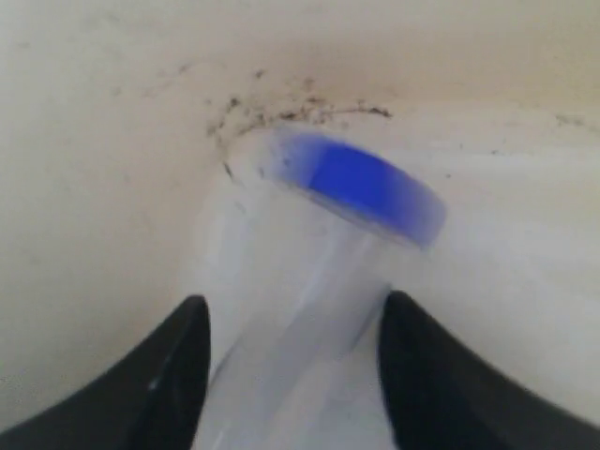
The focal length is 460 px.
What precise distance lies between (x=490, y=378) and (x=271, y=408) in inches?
2.60

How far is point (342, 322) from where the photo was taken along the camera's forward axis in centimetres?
12.6

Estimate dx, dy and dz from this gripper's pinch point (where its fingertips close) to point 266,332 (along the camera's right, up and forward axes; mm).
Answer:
(-8, -4, 10)

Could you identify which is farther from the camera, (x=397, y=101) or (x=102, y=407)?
(x=397, y=101)

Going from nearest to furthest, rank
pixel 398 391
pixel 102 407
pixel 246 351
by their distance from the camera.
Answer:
1. pixel 102 407
2. pixel 398 391
3. pixel 246 351

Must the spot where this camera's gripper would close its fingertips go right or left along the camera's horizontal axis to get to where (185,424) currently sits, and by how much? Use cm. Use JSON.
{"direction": "left", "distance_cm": 2.3}

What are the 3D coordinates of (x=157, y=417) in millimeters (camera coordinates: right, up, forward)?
(-23, -34, 75)

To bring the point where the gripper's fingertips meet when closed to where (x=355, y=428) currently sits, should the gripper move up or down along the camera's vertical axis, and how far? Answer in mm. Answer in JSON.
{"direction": "down", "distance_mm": 26}

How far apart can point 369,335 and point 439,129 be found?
0.194 feet

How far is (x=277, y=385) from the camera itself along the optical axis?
0.127 m

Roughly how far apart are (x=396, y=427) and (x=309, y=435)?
0.092 ft

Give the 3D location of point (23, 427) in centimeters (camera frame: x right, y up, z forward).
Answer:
(-3.6, -2.9, 6.2)

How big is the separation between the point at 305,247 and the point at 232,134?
0.131 ft

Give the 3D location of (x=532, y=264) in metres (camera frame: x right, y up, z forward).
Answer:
(0.060, -0.015, 0.119)

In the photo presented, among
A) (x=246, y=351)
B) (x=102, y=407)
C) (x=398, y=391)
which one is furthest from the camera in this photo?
(x=246, y=351)

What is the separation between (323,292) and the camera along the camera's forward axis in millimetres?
129

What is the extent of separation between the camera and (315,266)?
130mm

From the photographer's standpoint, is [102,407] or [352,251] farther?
[352,251]

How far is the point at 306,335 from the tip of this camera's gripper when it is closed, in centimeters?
0.9

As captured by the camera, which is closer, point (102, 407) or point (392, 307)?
point (102, 407)

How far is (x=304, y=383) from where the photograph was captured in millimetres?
126

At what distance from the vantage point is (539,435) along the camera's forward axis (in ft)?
0.209

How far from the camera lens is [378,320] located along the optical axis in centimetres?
12.5

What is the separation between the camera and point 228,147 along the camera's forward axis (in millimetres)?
138

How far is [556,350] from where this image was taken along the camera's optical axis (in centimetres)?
11.5

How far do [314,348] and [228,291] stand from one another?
3.0 centimetres
